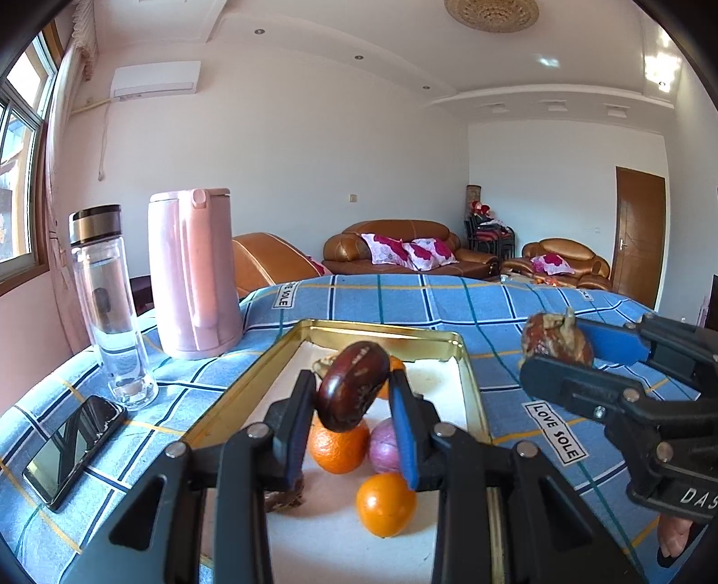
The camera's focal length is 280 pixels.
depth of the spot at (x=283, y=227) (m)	2.54
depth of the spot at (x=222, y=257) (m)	0.34
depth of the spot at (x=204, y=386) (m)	0.26
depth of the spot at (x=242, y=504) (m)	0.05
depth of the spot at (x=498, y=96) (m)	2.79
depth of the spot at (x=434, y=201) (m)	3.81
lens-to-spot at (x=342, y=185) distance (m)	2.84
